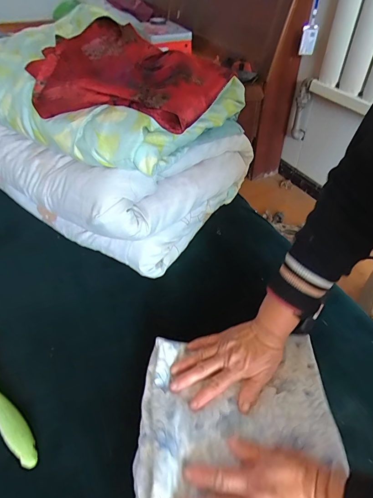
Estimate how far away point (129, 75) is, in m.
0.534
